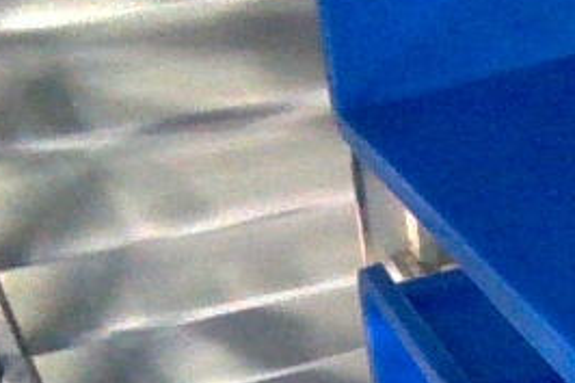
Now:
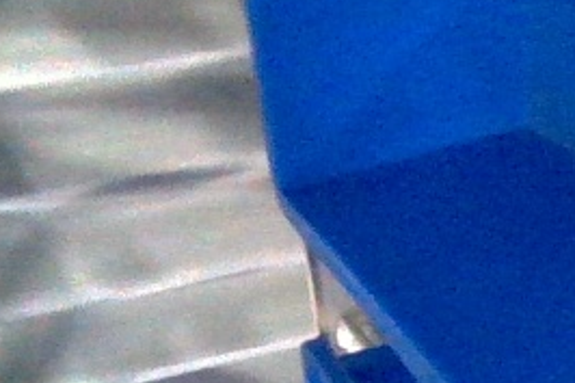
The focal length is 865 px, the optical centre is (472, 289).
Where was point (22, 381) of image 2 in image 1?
[80, 317]
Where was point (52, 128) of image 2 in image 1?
[106, 66]
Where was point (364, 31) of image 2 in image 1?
out of view
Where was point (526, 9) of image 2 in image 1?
out of view
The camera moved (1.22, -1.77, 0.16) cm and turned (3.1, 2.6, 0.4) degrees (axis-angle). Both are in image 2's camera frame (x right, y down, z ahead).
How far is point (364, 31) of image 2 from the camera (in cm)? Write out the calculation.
Match in image 1: out of view, so can't triangulate
Depth by eye ≈ 48.5 cm
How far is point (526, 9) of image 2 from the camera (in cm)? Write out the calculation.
Match in image 1: out of view, so can't triangulate
Depth by eye ≈ 52.1 cm
